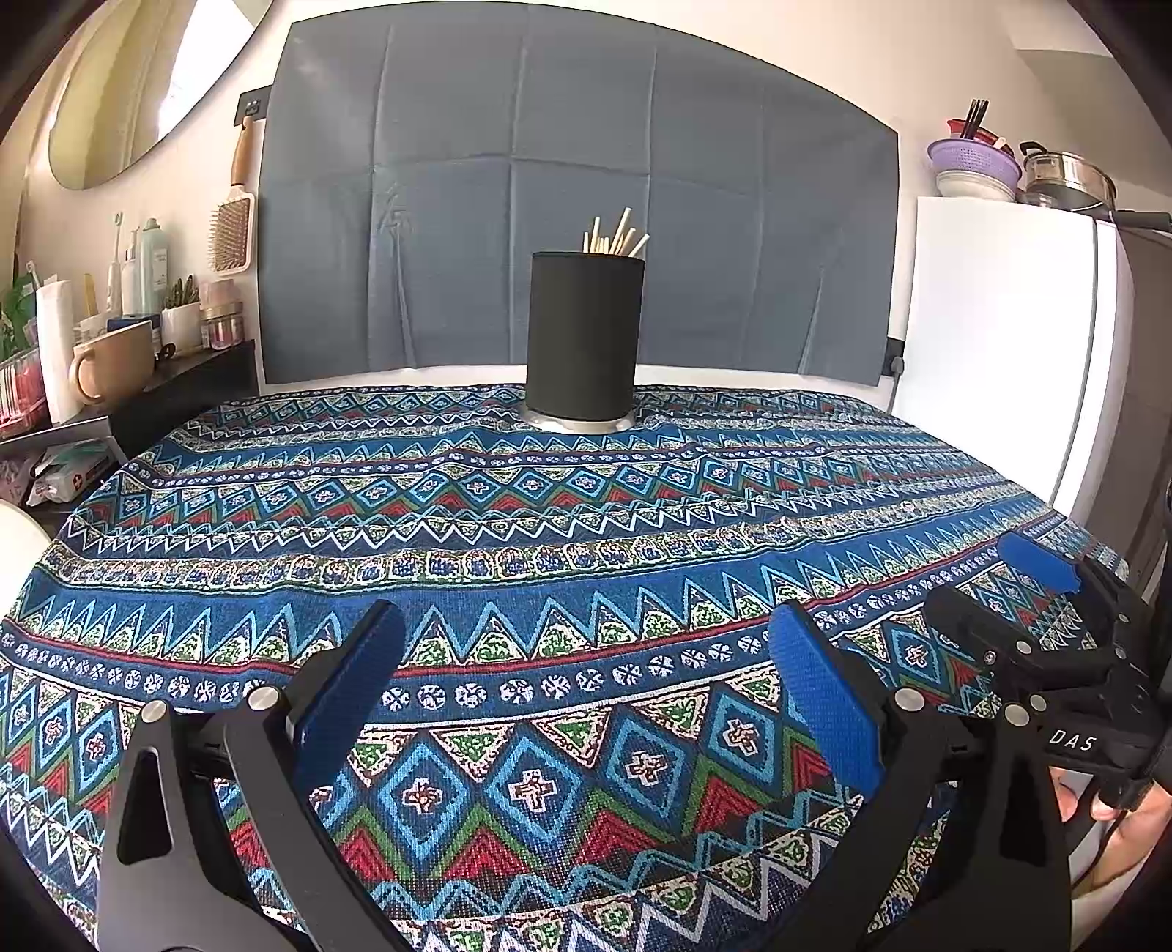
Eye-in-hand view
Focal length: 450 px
* **the black cylindrical holder at (584, 299) width across:** 10.2 centimetres
* **the grey sheet at (437, 143) depth from viewpoint:** 47.5 centimetres
* **depth to the black cylindrical holder at (584, 299):** 37.1 centimetres
